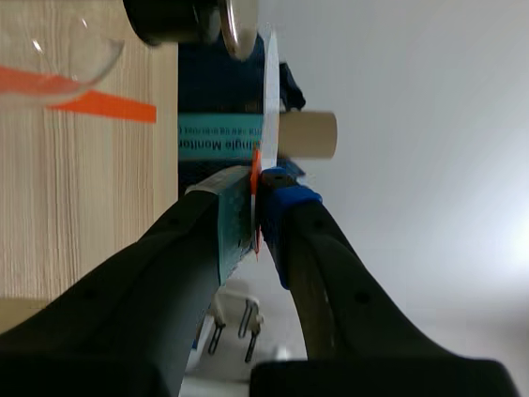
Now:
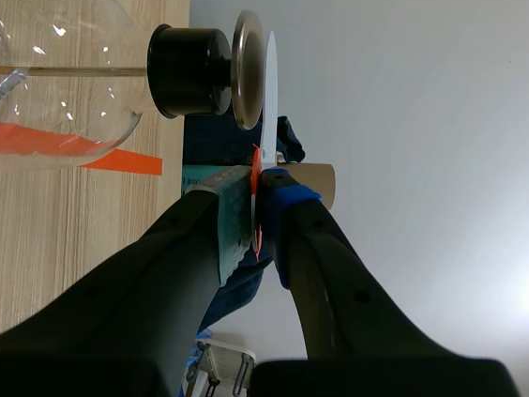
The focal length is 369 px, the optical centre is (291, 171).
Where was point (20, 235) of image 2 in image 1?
[5, 183]
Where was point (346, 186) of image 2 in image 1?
[348, 136]
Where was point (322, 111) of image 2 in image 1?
[323, 57]
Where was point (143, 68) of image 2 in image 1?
out of view
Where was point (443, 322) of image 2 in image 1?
[440, 269]
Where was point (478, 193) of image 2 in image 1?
[482, 143]
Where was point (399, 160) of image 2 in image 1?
[402, 108]
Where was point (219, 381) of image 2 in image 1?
[224, 324]
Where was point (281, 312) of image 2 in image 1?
hidden
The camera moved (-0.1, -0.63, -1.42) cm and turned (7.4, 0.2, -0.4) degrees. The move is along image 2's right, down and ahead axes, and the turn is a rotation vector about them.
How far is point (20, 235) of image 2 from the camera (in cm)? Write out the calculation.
Same point in image 1: (5, 183)
Lens distortion: too large to triangulate
Depth by eye ≈ 22.3 cm
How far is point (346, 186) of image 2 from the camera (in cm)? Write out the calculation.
Same point in image 1: (348, 136)
Lens distortion: small
With the camera's turn undone = (348, 136) rotated by (-7.4, -0.2, 0.4) degrees = (347, 184)
Disparity in y = 184 - 186 = -2 px, too small to triangulate
Depth by eye ≈ 118.3 cm
